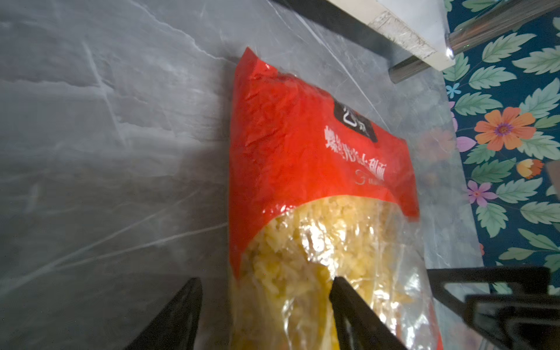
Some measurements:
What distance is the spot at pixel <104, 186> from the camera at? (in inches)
3.7 inches.
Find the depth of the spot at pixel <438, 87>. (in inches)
16.6 inches.
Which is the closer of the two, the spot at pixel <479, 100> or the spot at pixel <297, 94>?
The spot at pixel <297, 94>.
